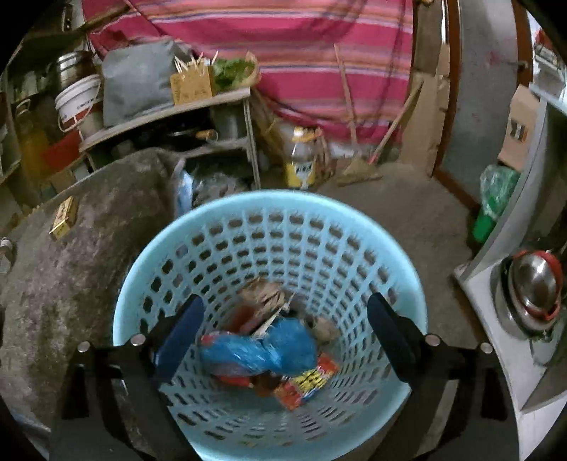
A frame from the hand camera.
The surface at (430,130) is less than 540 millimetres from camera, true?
Nope.

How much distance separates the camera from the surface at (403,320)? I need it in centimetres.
7.9 centimetres.

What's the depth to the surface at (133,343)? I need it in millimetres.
62 millimetres.

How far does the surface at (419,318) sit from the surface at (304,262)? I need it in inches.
6.7 inches.

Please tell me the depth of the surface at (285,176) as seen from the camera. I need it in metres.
1.107 metres.

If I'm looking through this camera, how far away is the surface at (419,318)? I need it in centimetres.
12.7 centimetres.

